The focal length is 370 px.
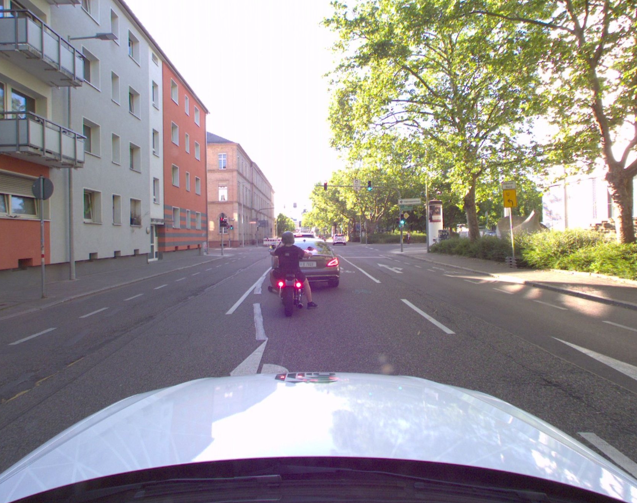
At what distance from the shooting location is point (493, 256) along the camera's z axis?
1775 centimetres

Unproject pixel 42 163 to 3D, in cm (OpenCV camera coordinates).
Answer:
(-881, -276, 1116)

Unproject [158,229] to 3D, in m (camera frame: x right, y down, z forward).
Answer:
(-9.72, -1.32, 21.83)

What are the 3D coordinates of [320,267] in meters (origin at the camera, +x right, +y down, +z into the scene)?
(0.02, 0.41, 9.80)

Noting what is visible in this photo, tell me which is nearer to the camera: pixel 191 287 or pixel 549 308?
pixel 549 308

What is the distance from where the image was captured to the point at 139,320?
7.10 metres

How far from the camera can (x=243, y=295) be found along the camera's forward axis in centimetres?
954

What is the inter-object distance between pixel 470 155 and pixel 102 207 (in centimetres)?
1669

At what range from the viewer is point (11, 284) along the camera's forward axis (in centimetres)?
1049

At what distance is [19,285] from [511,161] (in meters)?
22.7

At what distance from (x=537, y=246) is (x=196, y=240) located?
2247 centimetres

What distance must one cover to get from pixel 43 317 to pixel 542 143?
20018mm

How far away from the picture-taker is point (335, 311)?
293 inches

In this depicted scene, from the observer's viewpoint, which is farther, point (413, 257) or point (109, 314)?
point (413, 257)

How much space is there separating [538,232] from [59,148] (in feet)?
63.7

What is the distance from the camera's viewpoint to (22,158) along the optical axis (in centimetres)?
1039

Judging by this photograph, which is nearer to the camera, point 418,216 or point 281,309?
point 281,309

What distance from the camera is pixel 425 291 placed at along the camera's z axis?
9.91 m

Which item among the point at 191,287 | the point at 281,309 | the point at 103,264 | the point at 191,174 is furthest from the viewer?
the point at 191,174

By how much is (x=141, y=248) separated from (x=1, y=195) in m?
8.35

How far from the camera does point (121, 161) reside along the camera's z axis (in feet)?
54.3

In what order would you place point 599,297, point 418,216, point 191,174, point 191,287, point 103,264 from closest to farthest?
point 599,297 < point 191,287 < point 103,264 < point 191,174 < point 418,216

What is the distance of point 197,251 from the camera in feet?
94.6
